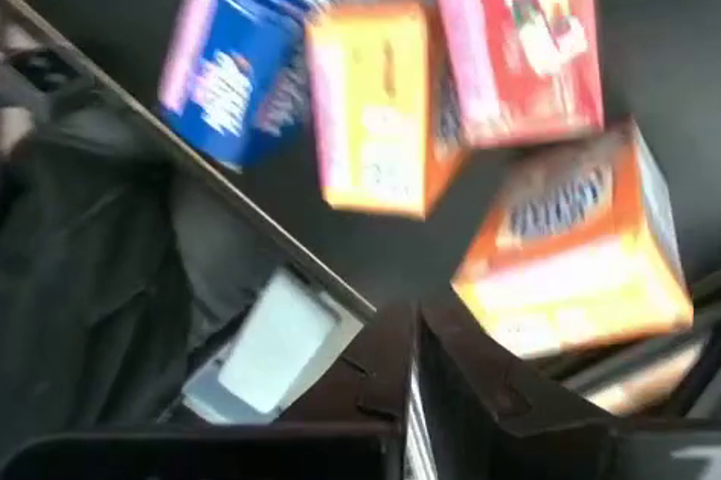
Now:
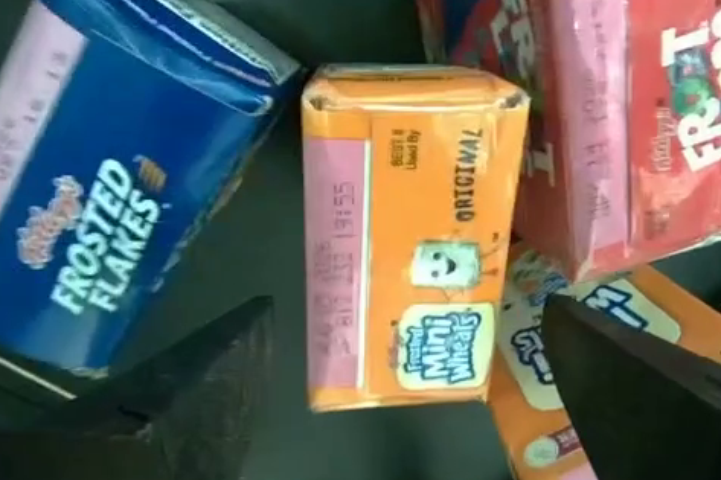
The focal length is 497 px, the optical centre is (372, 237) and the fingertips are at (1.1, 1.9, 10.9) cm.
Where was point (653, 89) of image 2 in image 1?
[497, 9]
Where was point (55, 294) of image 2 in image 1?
[212, 122]
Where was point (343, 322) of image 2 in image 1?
[335, 149]
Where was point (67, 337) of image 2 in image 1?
[221, 146]
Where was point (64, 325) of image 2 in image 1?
[219, 140]
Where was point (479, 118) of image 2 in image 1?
[394, 30]
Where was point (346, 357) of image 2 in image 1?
[339, 170]
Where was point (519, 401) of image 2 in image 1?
[489, 240]
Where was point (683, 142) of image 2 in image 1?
[525, 49]
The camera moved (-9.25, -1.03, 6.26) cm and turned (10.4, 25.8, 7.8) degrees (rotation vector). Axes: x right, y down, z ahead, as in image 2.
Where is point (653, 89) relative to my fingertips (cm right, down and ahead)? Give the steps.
Same point in image 1: (497, 9)
Lens distortion: small
Without the rotation = (497, 9) rotated by (-10.4, -25.8, -7.8) degrees = (244, 113)
Parallax in x = 244 - 653 = -409 px
Pixels from centre = 244 - 372 = -128 px
Depth = (focal length * move right - pixels from centre * move ahead) / parallax = (497 * (-9.25) - (-128) * 6.26) / (-409) = (-4597.25 - (-801.28)) / (-409) = -3795.97 / (-409) = 9.3 cm
Right of the camera = (x - centre x) * depth / focal length = (653 - 372) * 9.3 / 497 = 5.3 cm
Down from the camera = (y - centre y) * depth / focal length = (89 - 237) * 9.3 / 497 = -2.8 cm
Offset = (right, down, depth) - fingertips = (5.3, -2.8, 9.3) - (1.1, 1.9, 10.9) = (4.2, -4.7, -1.6) cm
Between the fingers? no
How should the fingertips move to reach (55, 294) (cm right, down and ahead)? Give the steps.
Same point in image 1: (212, 122)
Lens distortion: small
Without the rotation = (212, 122) rotated by (-10.4, -25.8, -7.8) degrees = (-106, 242)
Parallax in x = -106 - 55 = -161 px
Pixels from centre = -106 - 372 = -478 px
Depth = (focal length * move right - pixels from centre * move ahead) / parallax = (497 * (-9.25) - (-478) * 6.26) / (-161) = (-4597.25 - (-2992.28)) / (-161) = -1604.97 / (-161) = 10.0 cm
Right of the camera = (x - centre x) * depth / focal length = (55 - 372) * 10.0 / 497 = -6.4 cm
Down from the camera = (y - centre y) * depth / focal length = (294 - 237) * 10.0 / 497 = 1.1 cm
Offset = (right, down, depth) - fingertips = (-6.4, 1.1, 10.0) - (1.1, 1.9, 10.9) = (-7.5, -0.8, -0.9) cm
Between the fingers? no
